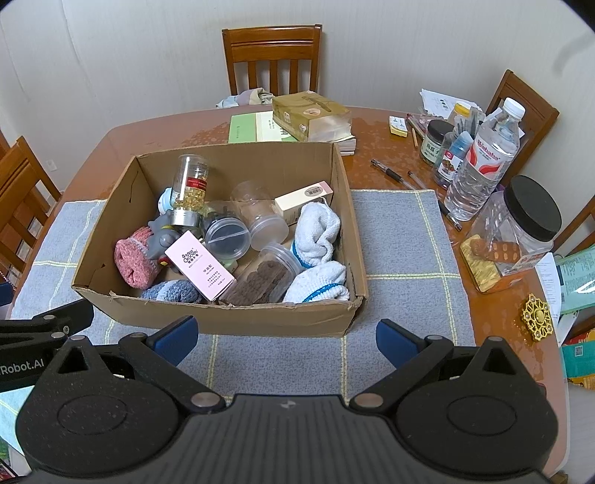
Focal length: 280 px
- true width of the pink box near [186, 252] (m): 0.04
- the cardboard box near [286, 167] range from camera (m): 0.37
